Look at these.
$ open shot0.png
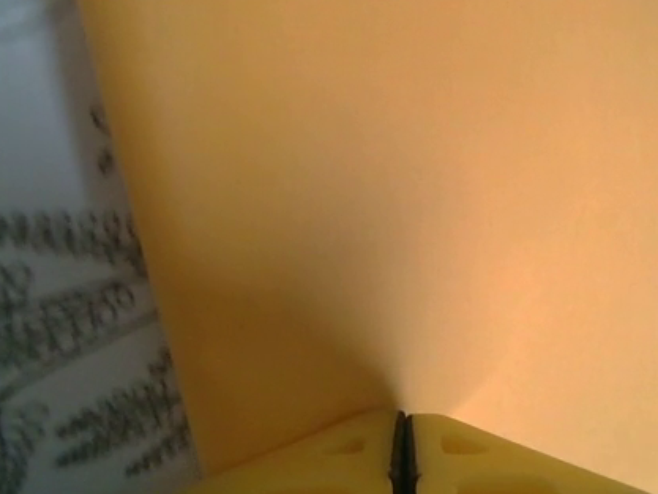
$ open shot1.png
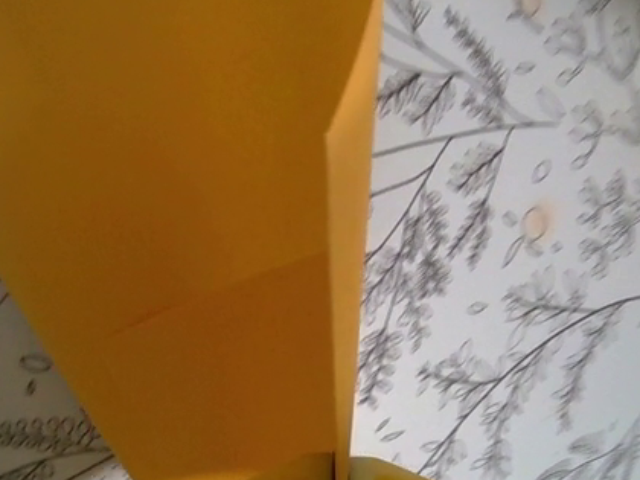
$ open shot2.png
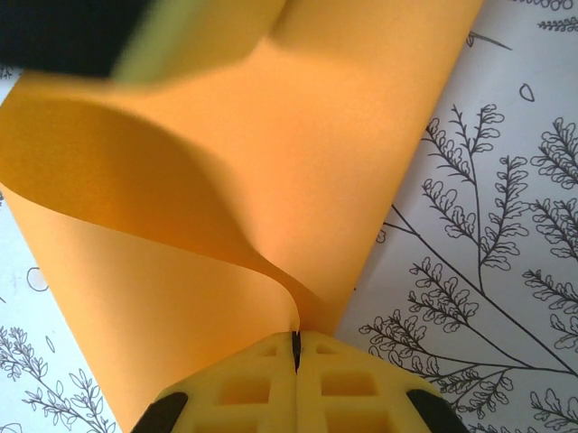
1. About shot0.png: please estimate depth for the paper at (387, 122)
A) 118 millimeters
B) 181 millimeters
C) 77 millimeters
C) 77 millimeters
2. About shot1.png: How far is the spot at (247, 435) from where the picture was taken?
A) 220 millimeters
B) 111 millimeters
B) 111 millimeters
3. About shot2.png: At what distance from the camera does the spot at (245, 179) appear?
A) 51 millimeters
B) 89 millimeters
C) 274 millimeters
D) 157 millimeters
B) 89 millimeters
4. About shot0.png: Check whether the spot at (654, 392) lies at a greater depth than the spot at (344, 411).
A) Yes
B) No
A) Yes
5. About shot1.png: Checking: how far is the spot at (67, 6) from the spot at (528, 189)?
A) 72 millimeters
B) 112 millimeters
B) 112 millimeters
